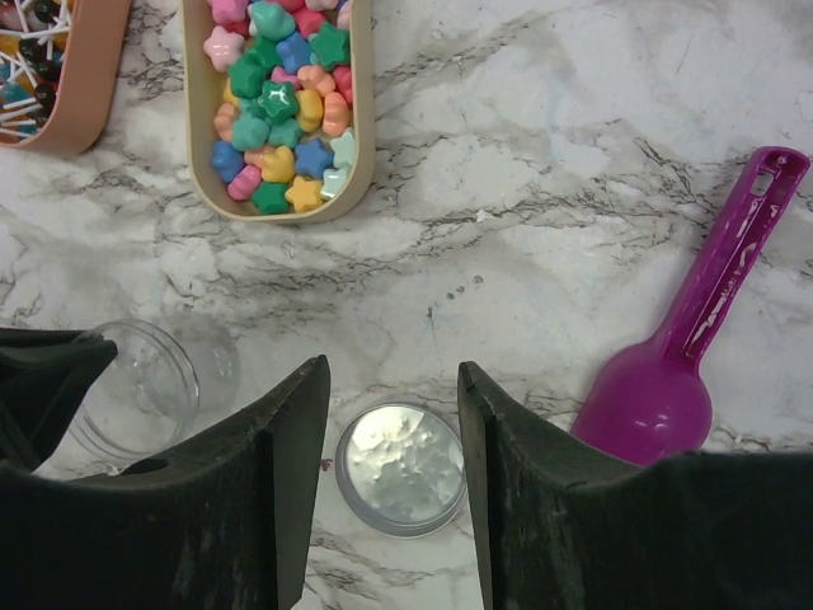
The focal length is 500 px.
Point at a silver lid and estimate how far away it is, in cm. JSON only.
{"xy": [399, 468], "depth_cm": 31.7}
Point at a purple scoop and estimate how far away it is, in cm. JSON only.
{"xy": [648, 400], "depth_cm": 24.9}
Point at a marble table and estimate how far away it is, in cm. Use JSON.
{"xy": [572, 165], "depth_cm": 28.2}
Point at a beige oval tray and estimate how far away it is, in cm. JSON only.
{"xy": [363, 115], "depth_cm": 27.1}
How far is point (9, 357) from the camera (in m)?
0.21
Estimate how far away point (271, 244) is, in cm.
32.2
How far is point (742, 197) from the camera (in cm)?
24.3
